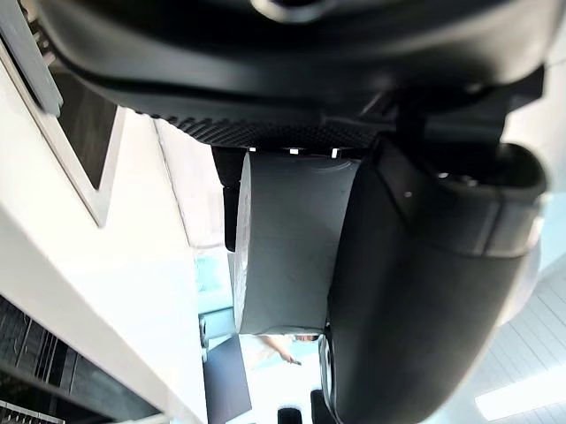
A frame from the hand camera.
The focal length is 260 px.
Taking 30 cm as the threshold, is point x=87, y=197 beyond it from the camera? No
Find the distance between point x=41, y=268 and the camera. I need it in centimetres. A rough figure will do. Approx. 16 cm
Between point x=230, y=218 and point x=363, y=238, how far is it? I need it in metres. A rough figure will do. Approx. 0.09 m
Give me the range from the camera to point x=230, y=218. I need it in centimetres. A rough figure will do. Approx. 13 cm
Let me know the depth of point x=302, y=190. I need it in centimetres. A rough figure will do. Approx. 8 cm
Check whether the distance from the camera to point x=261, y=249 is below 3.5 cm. No
